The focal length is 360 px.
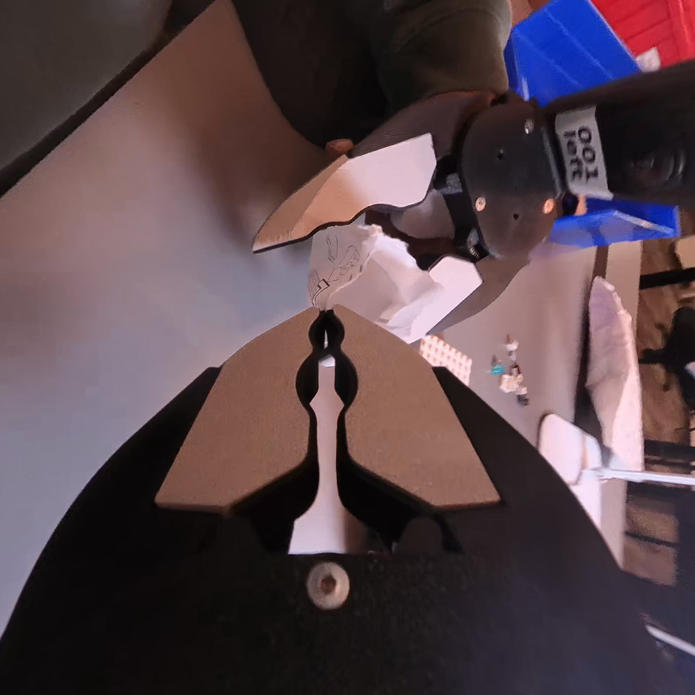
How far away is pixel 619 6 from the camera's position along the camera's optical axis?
569 millimetres

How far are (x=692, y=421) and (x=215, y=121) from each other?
16.030ft

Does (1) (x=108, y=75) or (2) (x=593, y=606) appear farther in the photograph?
(1) (x=108, y=75)

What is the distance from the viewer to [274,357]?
0.323ft

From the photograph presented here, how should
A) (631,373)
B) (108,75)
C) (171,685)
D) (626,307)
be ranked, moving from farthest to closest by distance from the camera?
1. (626,307)
2. (631,373)
3. (108,75)
4. (171,685)

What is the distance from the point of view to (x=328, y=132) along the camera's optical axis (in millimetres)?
247

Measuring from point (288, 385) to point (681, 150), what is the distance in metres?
0.14

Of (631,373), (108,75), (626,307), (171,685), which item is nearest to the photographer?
(171,685)

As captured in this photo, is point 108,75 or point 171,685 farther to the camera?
point 108,75

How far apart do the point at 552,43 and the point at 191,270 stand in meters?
0.46

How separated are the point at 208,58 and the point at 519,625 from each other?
0.28m

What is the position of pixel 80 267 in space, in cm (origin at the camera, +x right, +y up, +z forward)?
(-12.5, 3.8, 16.0)

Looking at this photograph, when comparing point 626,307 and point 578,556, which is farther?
point 626,307

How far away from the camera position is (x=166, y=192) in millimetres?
186

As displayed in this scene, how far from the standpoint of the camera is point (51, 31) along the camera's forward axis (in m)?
0.12

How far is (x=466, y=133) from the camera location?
0.16 metres

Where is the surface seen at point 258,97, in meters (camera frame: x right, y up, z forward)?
(-0.059, 0.164, 0.225)

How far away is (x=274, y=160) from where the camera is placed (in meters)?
0.23

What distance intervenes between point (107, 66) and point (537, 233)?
222 mm

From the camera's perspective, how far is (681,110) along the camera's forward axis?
111mm

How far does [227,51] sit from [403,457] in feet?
0.87

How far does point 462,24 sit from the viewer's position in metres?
0.20

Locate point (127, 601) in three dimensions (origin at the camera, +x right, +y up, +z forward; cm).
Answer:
(-2.9, -3.4, 4.7)
